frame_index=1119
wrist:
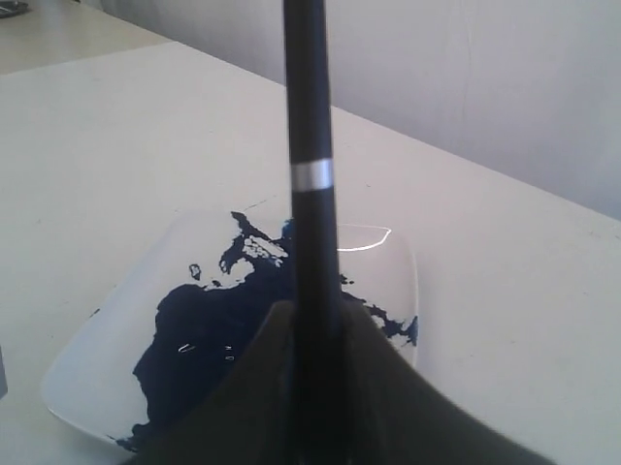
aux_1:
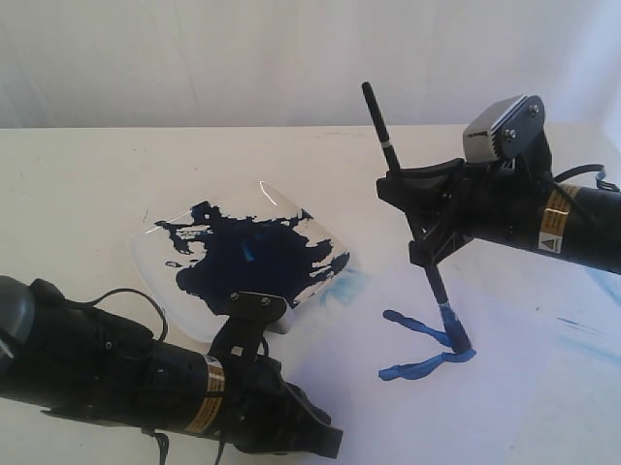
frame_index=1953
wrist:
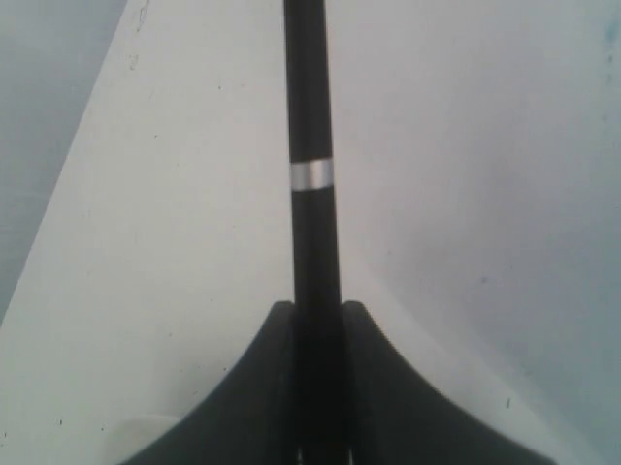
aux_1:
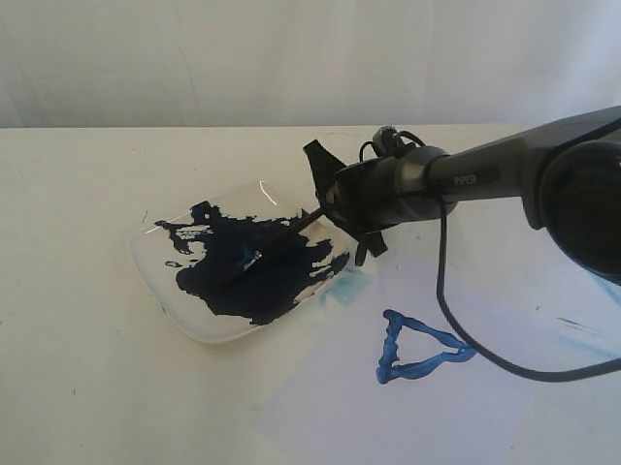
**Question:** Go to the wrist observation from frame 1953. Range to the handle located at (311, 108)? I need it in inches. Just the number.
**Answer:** 4.1

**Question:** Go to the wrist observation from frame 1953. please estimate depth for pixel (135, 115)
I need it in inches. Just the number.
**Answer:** 10.8

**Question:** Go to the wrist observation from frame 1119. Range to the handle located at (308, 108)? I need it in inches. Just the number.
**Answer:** 3.9

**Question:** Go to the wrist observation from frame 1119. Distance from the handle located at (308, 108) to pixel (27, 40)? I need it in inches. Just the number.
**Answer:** 51.5

